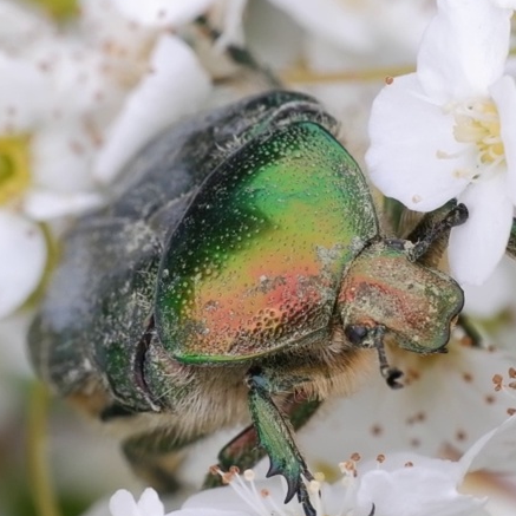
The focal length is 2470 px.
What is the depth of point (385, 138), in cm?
7.4
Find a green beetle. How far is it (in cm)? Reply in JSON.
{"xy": [237, 291], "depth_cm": 7.5}
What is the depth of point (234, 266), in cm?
7.5
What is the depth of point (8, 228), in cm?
8.7
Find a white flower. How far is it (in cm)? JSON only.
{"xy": [334, 501], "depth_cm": 7.5}
